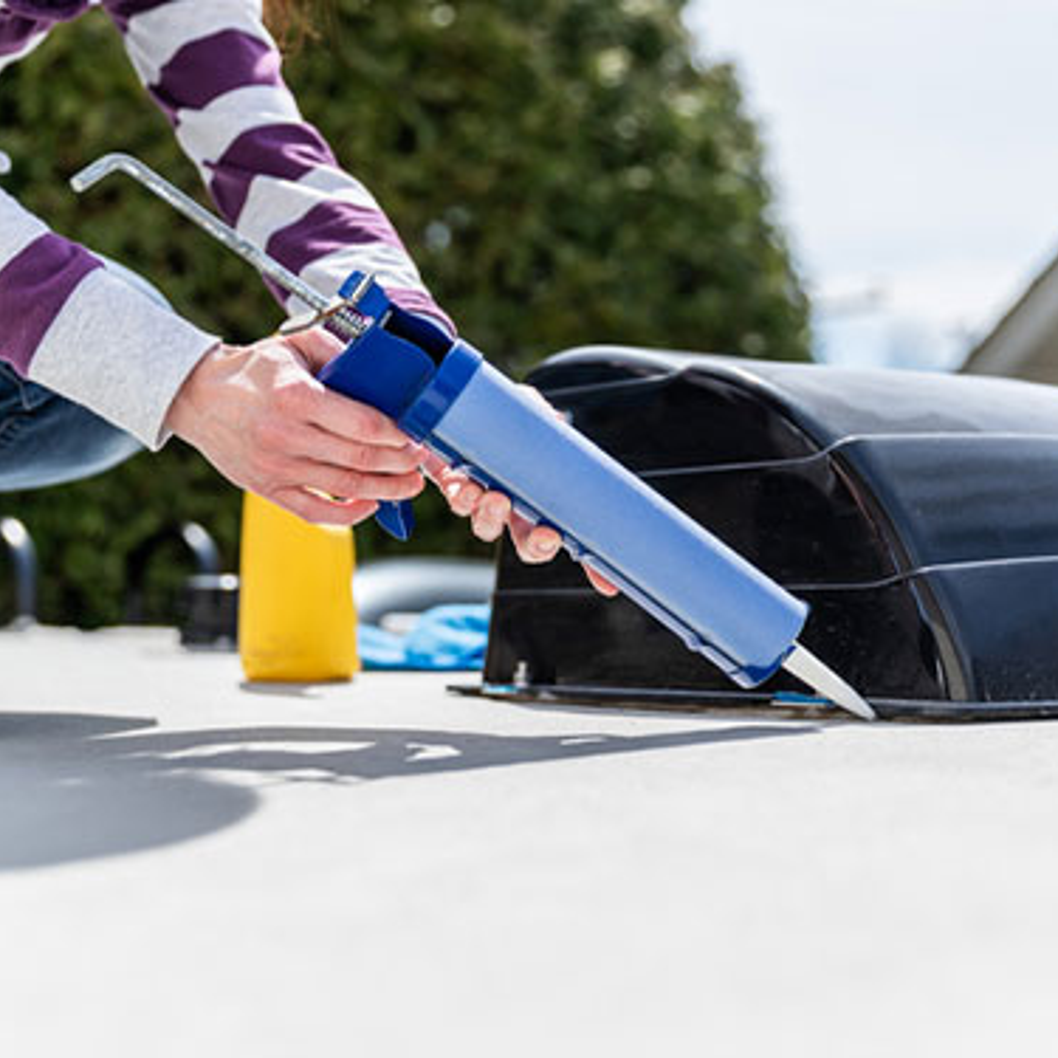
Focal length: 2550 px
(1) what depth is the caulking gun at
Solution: about 1.27m
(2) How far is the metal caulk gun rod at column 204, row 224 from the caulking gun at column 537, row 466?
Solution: about 0.21m
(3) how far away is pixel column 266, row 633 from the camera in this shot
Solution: about 1.93m
